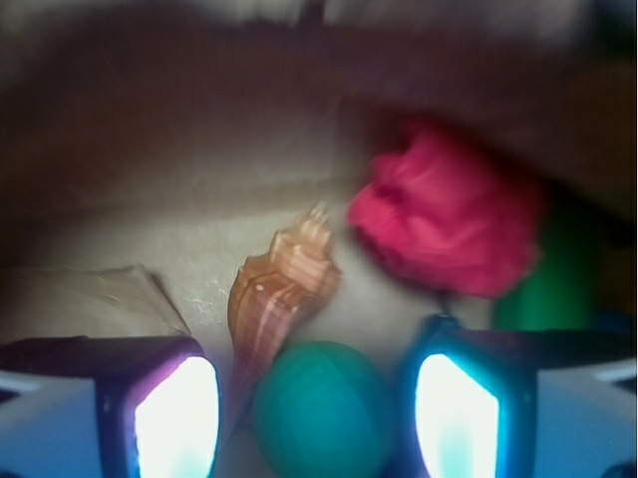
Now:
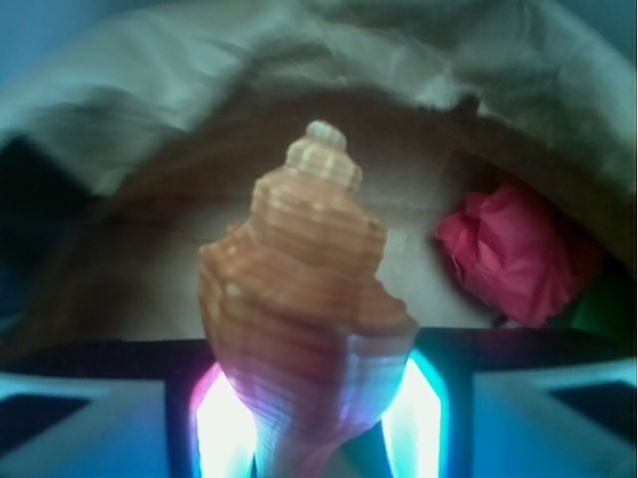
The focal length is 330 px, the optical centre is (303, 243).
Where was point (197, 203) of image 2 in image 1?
[46, 240]
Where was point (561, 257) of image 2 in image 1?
[511, 200]
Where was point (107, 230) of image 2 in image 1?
out of view
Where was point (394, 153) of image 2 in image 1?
[278, 122]
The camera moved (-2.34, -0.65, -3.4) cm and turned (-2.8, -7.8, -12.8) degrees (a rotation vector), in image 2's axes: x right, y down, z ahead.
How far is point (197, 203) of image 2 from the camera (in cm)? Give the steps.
In image 1: (46, 240)
Lens distortion: too large to triangulate
Depth ≈ 15.9 cm
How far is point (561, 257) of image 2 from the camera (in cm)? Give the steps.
In image 1: (511, 200)
Lens distortion: too large to triangulate
Depth ≈ 11.1 cm
